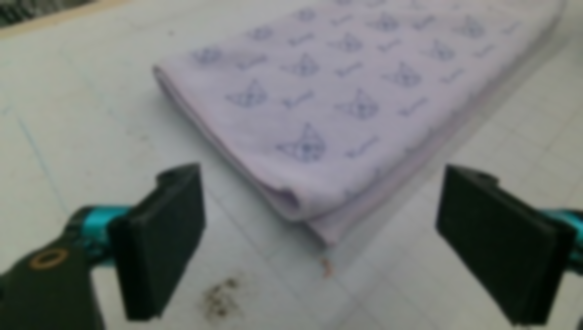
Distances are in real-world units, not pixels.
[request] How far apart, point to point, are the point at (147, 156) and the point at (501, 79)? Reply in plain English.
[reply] Straight-line distance, the point at (147, 156) to the point at (501, 79): 0.281 meters.
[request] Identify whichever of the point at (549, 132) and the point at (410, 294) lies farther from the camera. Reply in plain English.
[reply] Checking the point at (549, 132) against the point at (410, 294), the farther from the camera turns out to be the point at (549, 132).
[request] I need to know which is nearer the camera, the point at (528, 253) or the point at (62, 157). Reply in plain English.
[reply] Of the point at (528, 253) and the point at (62, 157), the camera is closer to the point at (528, 253).
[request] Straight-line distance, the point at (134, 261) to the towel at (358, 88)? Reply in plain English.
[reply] distance from the point at (134, 261) to the towel at (358, 88) is roughly 0.199 meters
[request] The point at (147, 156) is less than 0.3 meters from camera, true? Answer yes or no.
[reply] yes
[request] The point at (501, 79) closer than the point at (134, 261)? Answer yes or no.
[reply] no
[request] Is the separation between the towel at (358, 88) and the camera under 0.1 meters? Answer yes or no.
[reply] no
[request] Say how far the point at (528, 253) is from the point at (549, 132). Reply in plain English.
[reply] The segment joining the point at (528, 253) and the point at (549, 132) has a length of 0.214 meters.
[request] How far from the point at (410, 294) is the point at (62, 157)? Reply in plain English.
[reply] From the point at (62, 157) to the point at (410, 294) it is 0.230 meters.
